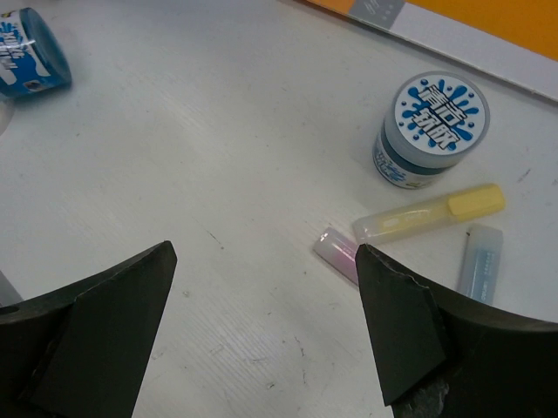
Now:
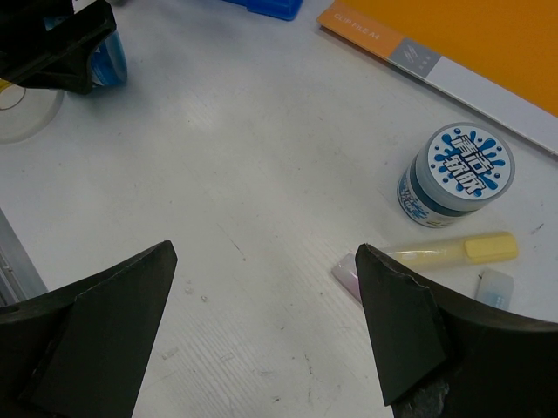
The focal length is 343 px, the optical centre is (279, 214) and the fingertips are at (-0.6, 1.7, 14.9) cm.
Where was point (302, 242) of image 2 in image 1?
[279, 222]
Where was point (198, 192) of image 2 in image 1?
[166, 185]
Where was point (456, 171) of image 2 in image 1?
[426, 126]
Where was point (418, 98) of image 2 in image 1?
[384, 52]
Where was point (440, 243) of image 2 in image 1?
[423, 204]
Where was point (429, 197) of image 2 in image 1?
[402, 157]
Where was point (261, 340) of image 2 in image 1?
[249, 327]
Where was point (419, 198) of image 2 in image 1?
[393, 160]
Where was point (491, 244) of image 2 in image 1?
[475, 198]
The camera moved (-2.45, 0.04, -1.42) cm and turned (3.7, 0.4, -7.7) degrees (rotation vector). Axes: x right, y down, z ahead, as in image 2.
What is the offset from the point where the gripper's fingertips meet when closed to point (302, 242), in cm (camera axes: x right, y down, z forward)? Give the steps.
In image 1: (279, 222)
Lens distortion: small
Corrected for the turn = (279, 222) rotated by (-3.7, -0.4, 7.7) degrees = (274, 244)
Parallax in x = 274 - 302 = -28 px
Pixels from centre = 274 - 279 = -5 px
Depth = (focal length * move right - pixels from centre * move ahead) / parallax = (343 * (-2.45) - (-5) * (-1.42)) / (-28) = (-840.35 - 7.1) / (-28) = -847.45 / (-28) = 30.3 cm
Right of the camera = (x - centre x) * depth / focal length = (302 - 279) * 30.3 / 343 = 2.0 cm
Down from the camera = (y - centre y) * depth / focal length = (242 - 214) * 30.3 / 343 = 2.5 cm
Offset = (right, down, depth) - fingertips = (2.0, 2.5, 30.3) - (-0.6, 1.7, 14.9) = (2.6, 0.8, 15.4) cm
Is that point where the fingertips would close? no
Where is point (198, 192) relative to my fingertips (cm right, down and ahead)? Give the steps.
In image 1: (166, 185)
Lens distortion: small
Corrected for the turn = (166, 185) rotated by (-3.7, -0.4, 7.7) degrees = (167, 192)
Parallax in x = 167 - 198 = -31 px
Pixels from centre = 167 - 279 = -112 px
Depth = (focal length * move right - pixels from centre * move ahead) / parallax = (343 * (-2.45) - (-112) * (-1.42)) / (-31) = (-840.35 - 159.04) / (-31) = -999.39 / (-31) = 32.2 cm
Right of the camera = (x - centre x) * depth / focal length = (198 - 279) * 32.2 / 343 = -7.6 cm
Down from the camera = (y - centre y) * depth / focal length = (192 - 214) * 32.2 / 343 = -2.1 cm
Offset = (right, down, depth) - fingertips = (-7.6, -2.1, 32.2) - (-0.6, 1.7, 14.9) = (-7.0, -3.8, 17.3) cm
Is that point where the fingertips would close? no
